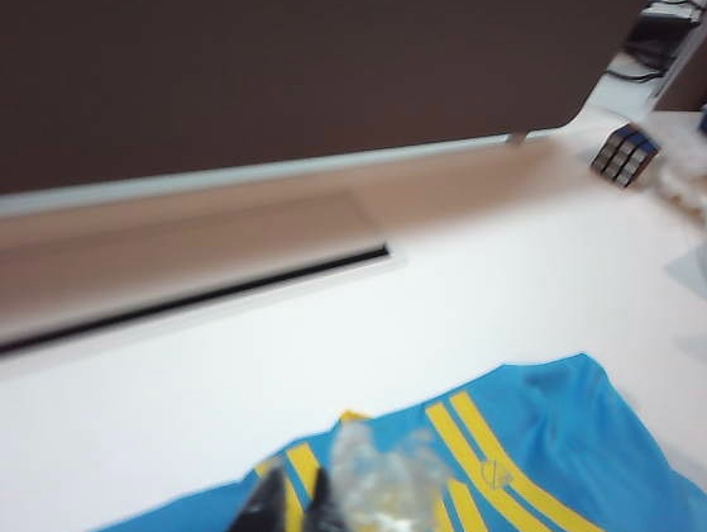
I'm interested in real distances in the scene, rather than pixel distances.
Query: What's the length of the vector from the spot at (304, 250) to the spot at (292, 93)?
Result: approximately 14.1 cm
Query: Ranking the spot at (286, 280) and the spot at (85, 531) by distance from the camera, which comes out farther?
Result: the spot at (286, 280)
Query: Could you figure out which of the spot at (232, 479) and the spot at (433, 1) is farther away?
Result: the spot at (433, 1)
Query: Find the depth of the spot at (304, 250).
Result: approximately 53.3 cm
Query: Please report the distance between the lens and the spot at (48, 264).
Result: approximately 44.4 cm
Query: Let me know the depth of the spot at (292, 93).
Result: approximately 50.9 cm
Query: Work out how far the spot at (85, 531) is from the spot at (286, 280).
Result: approximately 23.9 cm
